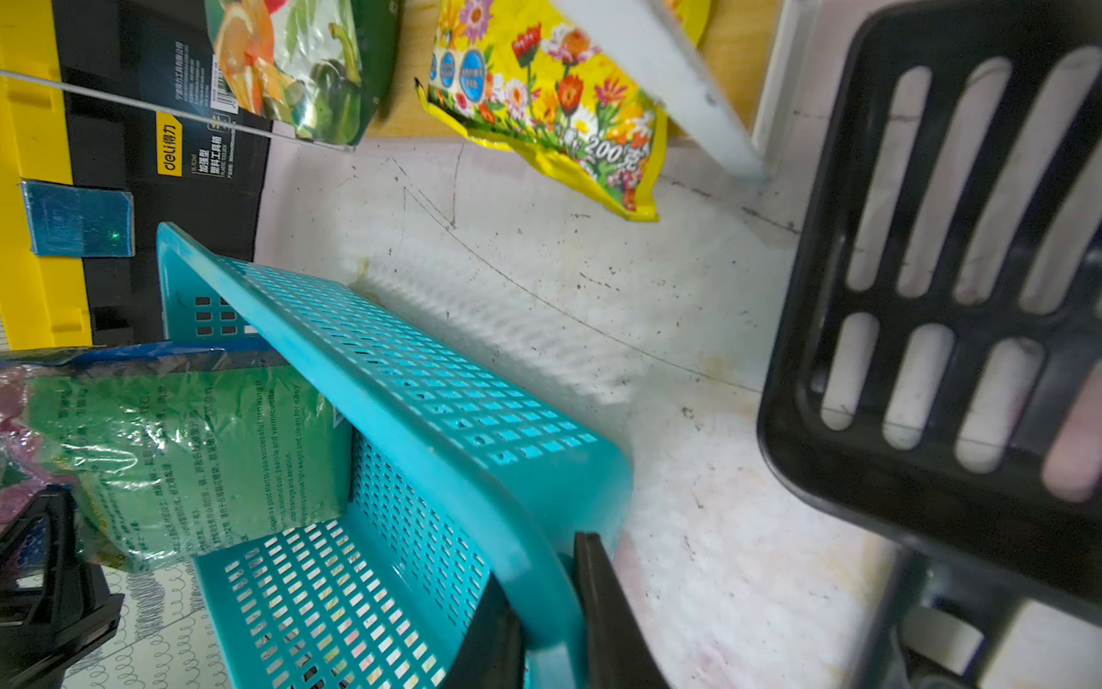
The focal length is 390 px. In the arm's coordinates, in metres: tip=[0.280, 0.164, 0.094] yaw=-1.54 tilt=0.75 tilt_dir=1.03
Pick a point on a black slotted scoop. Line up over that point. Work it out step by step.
Black slotted scoop: pixel (1000, 539)
Going straight down, the gripper lands at: (672, 453)
Gap right in the picture ≈ 0.087 m
Gap up in the picture ≈ 0.005 m, after correcting for the viewing angle (in raw pixels, the point is below the landing spot)
Picture right, in the arm's axes = (cos(yaw), sin(yaw)) = (cos(-1.54), sin(-1.54)) = (0.031, -1.000)
Picture up, in the arm's axes = (-sin(yaw), cos(yaw)) = (1.000, 0.031)
Move = gap right * picture right + gap up * picture up = 0.087 * (0.031, -1.000) + 0.005 * (1.000, 0.031) = (0.008, -0.087) m
New position = tip + move = (0.280, 0.164) + (0.008, -0.087) = (0.288, 0.077) m
Length of the move = sqrt(0.008^2 + (-0.087)^2) = 0.087 m
Already lined up (within 0.02 m)? 0.087 >= 0.02, so no
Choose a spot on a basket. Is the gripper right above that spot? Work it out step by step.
Basket: pixel (346, 601)
Going straight down, the gripper lands at: (672, 453)
Gap right in the picture ≈ -0.230 m
Gap up in the picture ≈ -0.150 m
Picture right, in the arm's axes = (cos(yaw), sin(yaw)) = (cos(-1.54), sin(-1.54)) = (0.031, -1.000)
Picture up, in the arm's axes = (-sin(yaw), cos(yaw)) = (1.000, 0.031)
Move = gap right * picture right + gap up * picture up = -0.230 * (0.031, -1.000) + (-0.150) * (1.000, 0.031) = (-0.157, 0.225) m
New position = tip + move = (0.280, 0.164) + (-0.157, 0.225) = (0.123, 0.389) m
Length of the move = sqrt((-0.157)^2 + 0.225^2) = 0.274 m
Lined up (within 0.02 m)? 0.274 >= 0.02, so no
